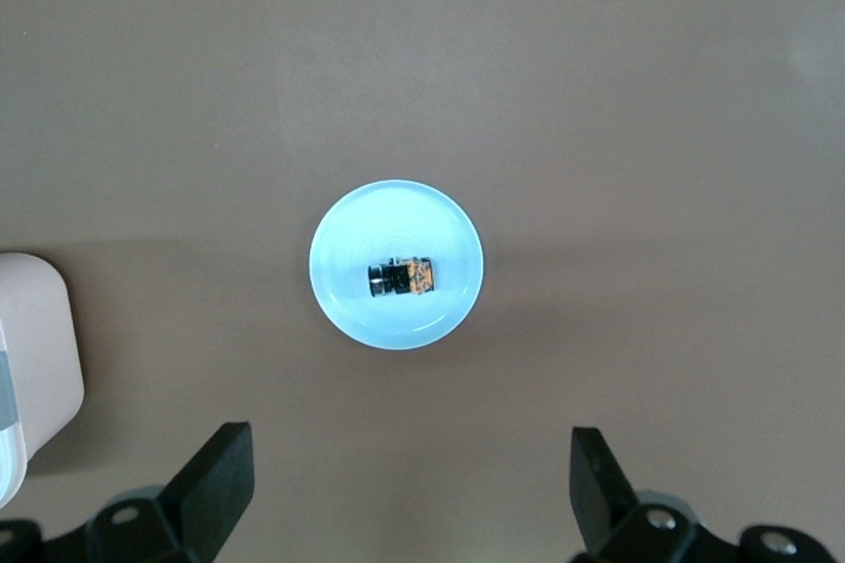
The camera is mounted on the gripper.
finger alignment to the light blue plate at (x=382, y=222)	left 2.4 in, up 1.2 in
